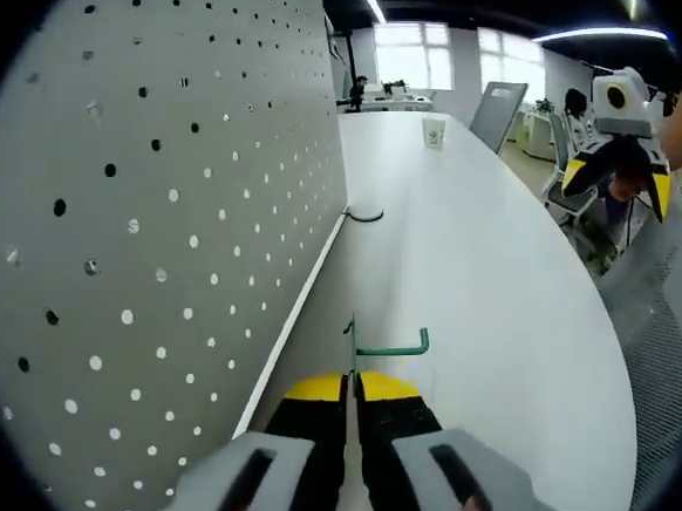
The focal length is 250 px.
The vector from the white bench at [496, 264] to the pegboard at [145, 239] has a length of 310 millimetres.
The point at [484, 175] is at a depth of 459 millimetres.
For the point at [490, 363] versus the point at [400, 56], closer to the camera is the point at [490, 363].
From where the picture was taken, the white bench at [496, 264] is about 247 millimetres away.
